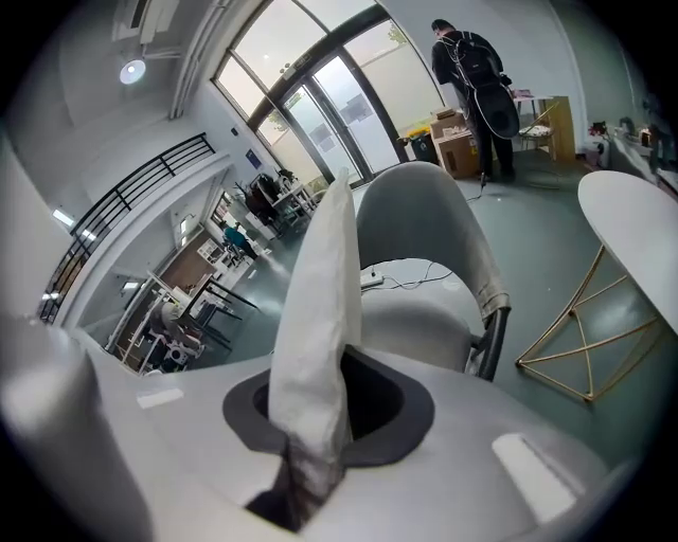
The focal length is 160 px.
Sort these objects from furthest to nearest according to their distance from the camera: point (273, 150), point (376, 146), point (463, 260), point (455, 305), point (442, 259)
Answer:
1. point (273, 150)
2. point (376, 146)
3. point (455, 305)
4. point (442, 259)
5. point (463, 260)

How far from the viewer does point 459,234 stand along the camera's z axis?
263 mm

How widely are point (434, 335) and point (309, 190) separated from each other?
3.941 meters

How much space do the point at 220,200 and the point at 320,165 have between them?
180.72 inches

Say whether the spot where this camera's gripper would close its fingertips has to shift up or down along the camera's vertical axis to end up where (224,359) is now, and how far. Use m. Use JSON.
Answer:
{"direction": "down", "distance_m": 1.081}

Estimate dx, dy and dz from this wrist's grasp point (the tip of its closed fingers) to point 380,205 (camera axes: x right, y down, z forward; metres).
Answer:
(0.125, -0.224, 0.306)

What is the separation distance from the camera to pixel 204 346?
214.2 centimetres

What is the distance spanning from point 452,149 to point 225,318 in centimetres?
404.5

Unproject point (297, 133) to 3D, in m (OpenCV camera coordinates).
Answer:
(-0.803, -2.682, 2.584)

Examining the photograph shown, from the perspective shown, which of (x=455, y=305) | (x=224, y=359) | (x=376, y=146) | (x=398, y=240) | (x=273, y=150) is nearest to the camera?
(x=398, y=240)

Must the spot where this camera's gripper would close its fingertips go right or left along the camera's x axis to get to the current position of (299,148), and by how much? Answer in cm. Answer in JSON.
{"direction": "left", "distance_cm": 79.6}

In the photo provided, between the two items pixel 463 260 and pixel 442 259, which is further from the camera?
pixel 442 259

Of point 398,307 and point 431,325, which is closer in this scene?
point 431,325

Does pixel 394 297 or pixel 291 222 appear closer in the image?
pixel 394 297

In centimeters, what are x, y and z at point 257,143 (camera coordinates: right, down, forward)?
(-178.3, -280.6, 282.8)

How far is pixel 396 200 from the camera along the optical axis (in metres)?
0.376

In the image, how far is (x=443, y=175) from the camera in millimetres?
257

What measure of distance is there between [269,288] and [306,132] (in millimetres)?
2978

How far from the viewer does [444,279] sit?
85.2 centimetres

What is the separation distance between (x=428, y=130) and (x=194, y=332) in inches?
208.56

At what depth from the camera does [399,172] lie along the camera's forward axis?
33.5 centimetres

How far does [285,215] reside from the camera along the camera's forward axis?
313.7cm

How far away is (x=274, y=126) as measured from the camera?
2577 millimetres

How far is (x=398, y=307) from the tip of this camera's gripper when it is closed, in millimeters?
388

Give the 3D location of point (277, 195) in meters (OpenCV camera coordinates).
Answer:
(-1.382, -1.672, 3.347)

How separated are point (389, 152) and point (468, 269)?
300.5 cm

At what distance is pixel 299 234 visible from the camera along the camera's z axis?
9.984 feet
